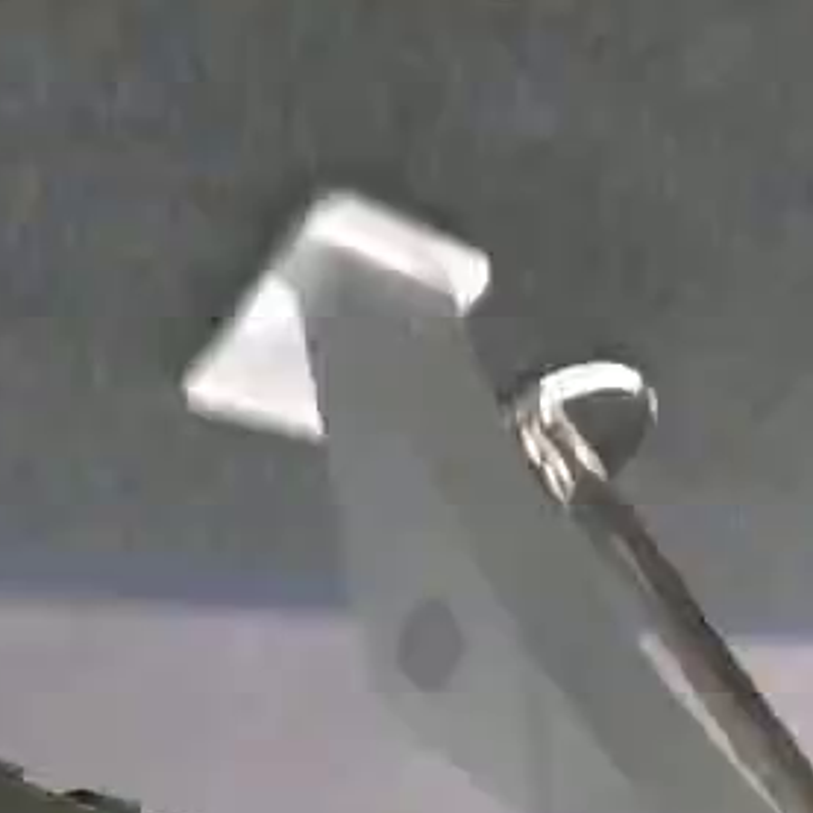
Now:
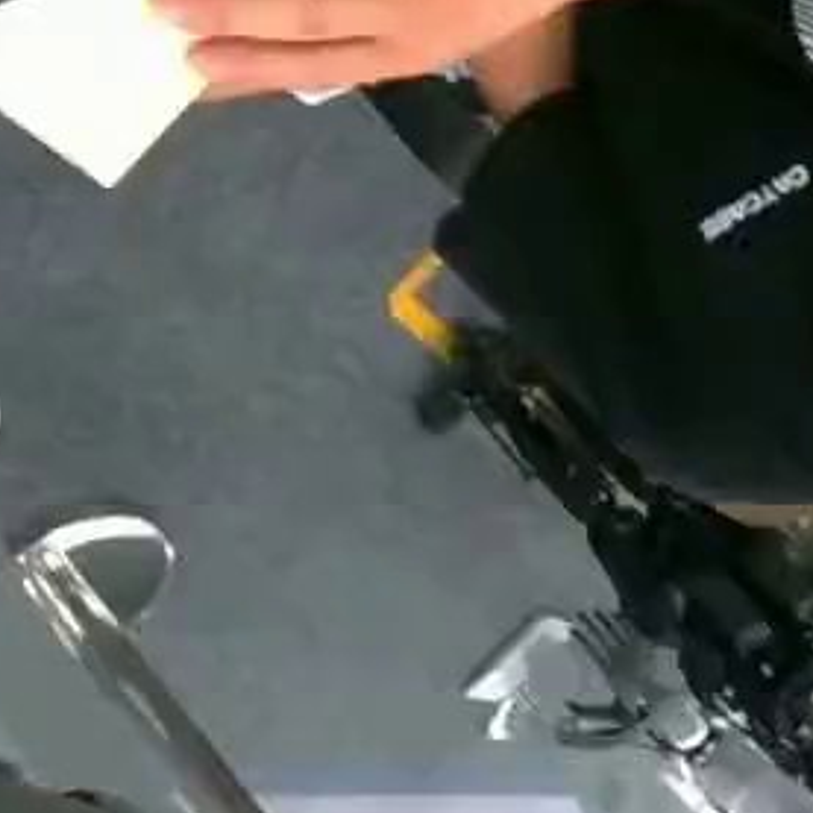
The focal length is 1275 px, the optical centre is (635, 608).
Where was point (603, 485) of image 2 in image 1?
out of view
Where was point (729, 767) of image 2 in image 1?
out of view
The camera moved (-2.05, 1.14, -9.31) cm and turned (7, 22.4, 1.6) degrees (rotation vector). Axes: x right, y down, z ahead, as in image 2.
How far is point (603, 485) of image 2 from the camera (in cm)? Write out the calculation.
Same point in image 1: out of view, so can't triangulate
Depth by eye: about 196.9 cm
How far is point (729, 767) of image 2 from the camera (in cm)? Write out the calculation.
Same point in image 1: out of view, so can't triangulate
Depth by eye: about 167.8 cm
